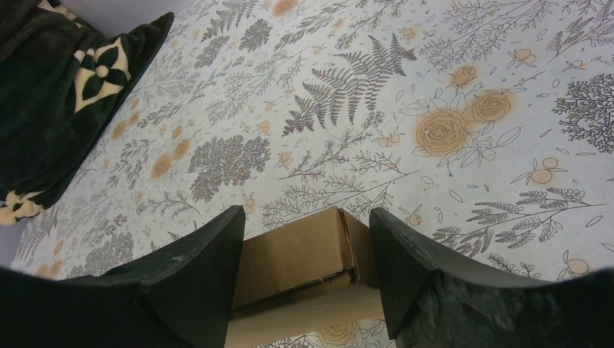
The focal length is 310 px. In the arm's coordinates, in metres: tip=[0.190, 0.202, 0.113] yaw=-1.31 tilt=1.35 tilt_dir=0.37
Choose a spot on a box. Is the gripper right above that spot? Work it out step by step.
Box: at (305, 290)
Where the gripper would land: (378, 259)
Error right in the image: about 0.003 m
Error up in the image: about -0.035 m
Image right, in the arm's axes = (cos(yaw), sin(yaw)) = (cos(-1.31), sin(-1.31)) = (0.258, -0.966)
Image up, in the arm's axes = (-sin(yaw), cos(yaw)) = (0.966, 0.258)
Move = error right * image right + error up * image up = 0.003 * (0.258, -0.966) + (-0.035) * (0.966, 0.258) = (-0.033, -0.012) m
Goal = tip + move = (0.190, 0.202) + (-0.033, -0.012) = (0.157, 0.190) m
Distance to move = sqrt((-0.033)^2 + (-0.012)^2) = 0.035 m
Lined up (within 0.02 m)? 0.035 >= 0.02, so no
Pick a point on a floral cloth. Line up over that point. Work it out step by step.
Floral cloth: at (423, 108)
Where the gripper would land: (378, 259)
Error right in the image: about 0.053 m
Error up in the image: about 0.126 m
Image right, in the arm's axes = (cos(yaw), sin(yaw)) = (cos(-1.31), sin(-1.31)) = (0.258, -0.966)
Image up, in the arm's axes = (-sin(yaw), cos(yaw)) = (0.966, 0.258)
Move = error right * image right + error up * image up = 0.053 * (0.258, -0.966) + 0.126 * (0.966, 0.258) = (0.135, -0.019) m
Goal = tip + move = (0.190, 0.202) + (0.135, -0.019) = (0.325, 0.183) m
Distance to move = sqrt(0.135^2 + (-0.019)^2) = 0.136 m
Lined up before the move (within 0.02 m)? 0.136 >= 0.02, so no
